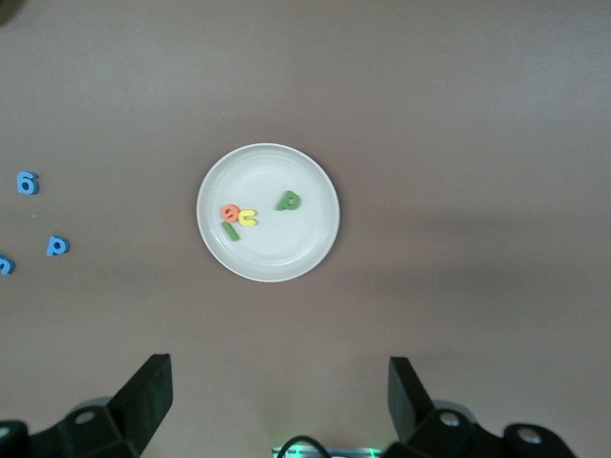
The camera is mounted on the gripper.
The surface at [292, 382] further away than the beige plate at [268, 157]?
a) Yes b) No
a) Yes
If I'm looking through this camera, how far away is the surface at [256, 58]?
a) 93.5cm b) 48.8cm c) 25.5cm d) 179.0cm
b) 48.8cm
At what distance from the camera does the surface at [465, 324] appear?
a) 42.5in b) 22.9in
b) 22.9in
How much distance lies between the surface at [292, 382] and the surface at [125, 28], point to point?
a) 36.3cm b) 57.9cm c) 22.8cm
b) 57.9cm
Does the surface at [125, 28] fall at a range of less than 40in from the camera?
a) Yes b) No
a) Yes
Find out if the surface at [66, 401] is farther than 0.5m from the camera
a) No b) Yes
b) Yes
